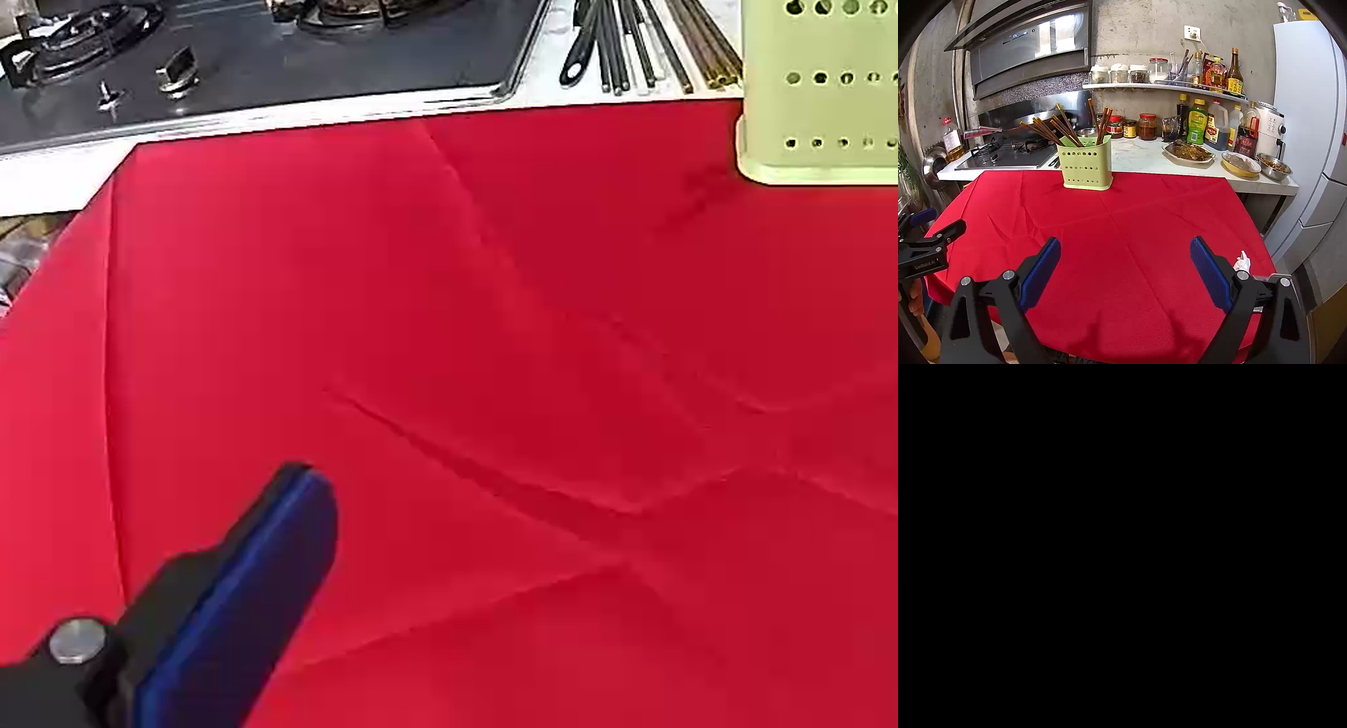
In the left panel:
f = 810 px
Input: how far is the red tablecloth at (663,414) from the light green perforated utensil holder at (861,58) in real life
In millimetres, please.
Output: 211 millimetres
Input: the spot at (117,100) vs the light green perforated utensil holder at (861,58), which is further away
Output: The spot at (117,100)
Input: What's farther from the viewpoint: the gas stove at (241,58) or the red tablecloth at (663,414)?
Output: The gas stove
Input: I'm wondering how far the spot at (522,549) is from the spot at (551,203). In millimetres, please.
Output: 218 millimetres
Input: Is the gap between the camera and the spot at (846,590) smaller than 600 millimetres?
Output: Yes
Input: Which sits closer to the camera, the spot at (108,149) or the spot at (551,203), in this frame?
Output: The spot at (551,203)
Input: Find the real distance, not the image one, between the gas stove at (241,58) and the spot at (30,443). In millimetres, please.
Output: 433 millimetres
Input: How far back from the lens is the spot at (522,549)? In millimetres, please.
Output: 301 millimetres
